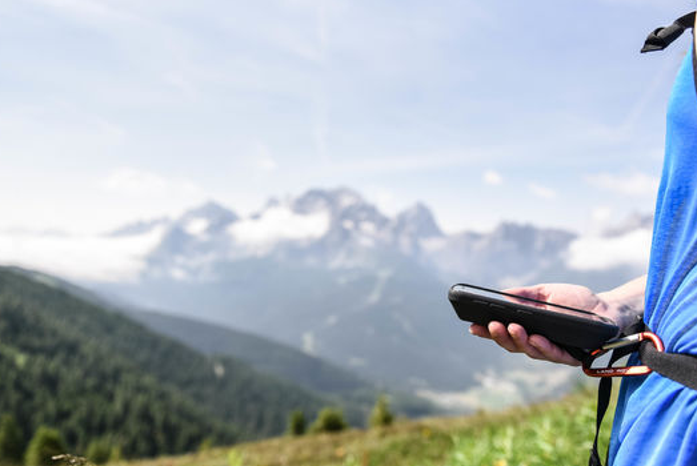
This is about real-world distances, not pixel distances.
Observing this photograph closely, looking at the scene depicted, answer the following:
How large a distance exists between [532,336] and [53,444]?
148ft

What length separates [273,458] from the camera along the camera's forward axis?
15.7 metres

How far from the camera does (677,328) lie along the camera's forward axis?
5.08ft

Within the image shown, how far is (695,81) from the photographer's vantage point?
1456 mm

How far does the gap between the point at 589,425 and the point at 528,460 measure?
1563 millimetres

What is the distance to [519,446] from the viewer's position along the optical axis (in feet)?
20.5

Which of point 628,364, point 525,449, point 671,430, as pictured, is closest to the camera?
point 671,430

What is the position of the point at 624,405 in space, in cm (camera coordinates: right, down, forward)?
(93, 58, 180)

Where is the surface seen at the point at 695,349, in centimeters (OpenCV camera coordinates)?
(97, 33, 148)

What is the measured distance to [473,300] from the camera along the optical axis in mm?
1972

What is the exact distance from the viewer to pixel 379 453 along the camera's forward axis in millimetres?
13840

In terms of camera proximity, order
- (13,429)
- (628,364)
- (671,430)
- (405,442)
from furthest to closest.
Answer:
(13,429) → (405,442) → (628,364) → (671,430)

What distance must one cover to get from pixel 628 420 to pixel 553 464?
4.10m

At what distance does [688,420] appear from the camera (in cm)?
144

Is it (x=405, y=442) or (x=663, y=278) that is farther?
(x=405, y=442)

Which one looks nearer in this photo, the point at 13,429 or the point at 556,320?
the point at 556,320

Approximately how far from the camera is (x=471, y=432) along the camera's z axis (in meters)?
11.7

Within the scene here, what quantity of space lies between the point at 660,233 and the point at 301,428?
39098mm

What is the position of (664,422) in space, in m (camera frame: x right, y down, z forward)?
(0.90, 0.54, 1.50)

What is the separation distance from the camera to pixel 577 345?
6.24ft

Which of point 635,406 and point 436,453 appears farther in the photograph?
point 436,453

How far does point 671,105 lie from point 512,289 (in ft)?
2.72

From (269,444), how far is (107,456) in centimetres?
3633
